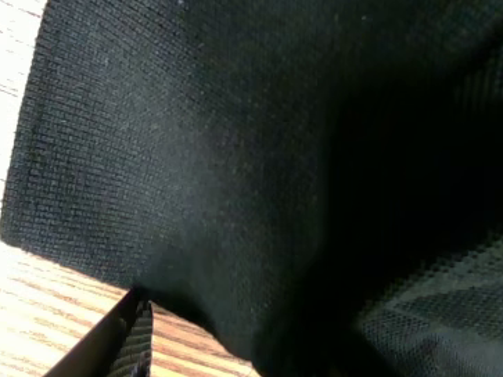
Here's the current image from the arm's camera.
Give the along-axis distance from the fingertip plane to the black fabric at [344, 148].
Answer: 0.7 cm
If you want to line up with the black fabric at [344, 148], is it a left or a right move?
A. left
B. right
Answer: B
